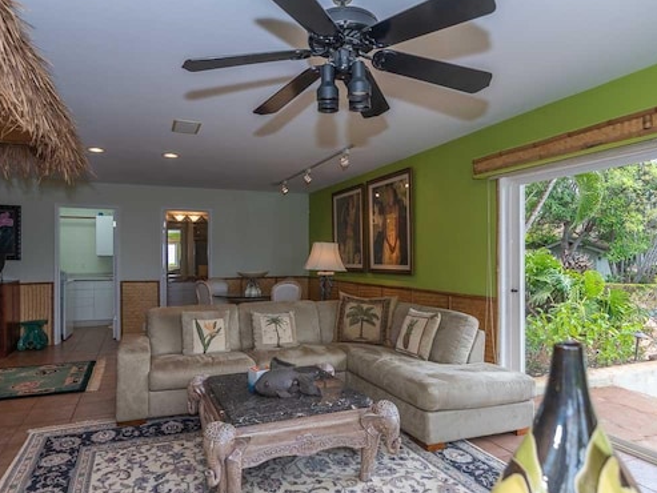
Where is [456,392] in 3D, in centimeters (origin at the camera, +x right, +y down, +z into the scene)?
(82, 95, 285)

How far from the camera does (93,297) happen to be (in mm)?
7688

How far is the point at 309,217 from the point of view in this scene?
767 cm

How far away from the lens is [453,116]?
3577 millimetres

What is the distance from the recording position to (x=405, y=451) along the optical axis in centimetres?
282

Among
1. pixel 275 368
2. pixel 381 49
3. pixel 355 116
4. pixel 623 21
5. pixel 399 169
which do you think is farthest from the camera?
pixel 399 169

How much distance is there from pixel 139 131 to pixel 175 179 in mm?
2359

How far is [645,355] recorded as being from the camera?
3174 mm

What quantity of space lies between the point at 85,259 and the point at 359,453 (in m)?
7.20

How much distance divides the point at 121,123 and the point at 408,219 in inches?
119

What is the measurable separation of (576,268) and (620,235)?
40 cm

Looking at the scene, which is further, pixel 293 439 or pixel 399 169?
pixel 399 169

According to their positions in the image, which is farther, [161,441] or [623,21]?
[161,441]

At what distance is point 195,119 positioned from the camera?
11.5 feet

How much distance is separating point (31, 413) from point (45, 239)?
3.55 meters

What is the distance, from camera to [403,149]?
15.2ft

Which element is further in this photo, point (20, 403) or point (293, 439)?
point (20, 403)

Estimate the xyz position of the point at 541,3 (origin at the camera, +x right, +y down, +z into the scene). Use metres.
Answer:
(0.93, -1.07, 1.97)

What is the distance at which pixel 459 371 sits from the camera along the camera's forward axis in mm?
3150

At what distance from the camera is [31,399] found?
12.3 ft

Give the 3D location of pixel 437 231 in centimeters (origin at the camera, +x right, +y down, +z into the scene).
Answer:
(111, -15, 449)

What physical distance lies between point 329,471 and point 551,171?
269 cm

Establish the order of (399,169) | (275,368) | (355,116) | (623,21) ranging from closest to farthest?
(623,21) → (275,368) → (355,116) → (399,169)
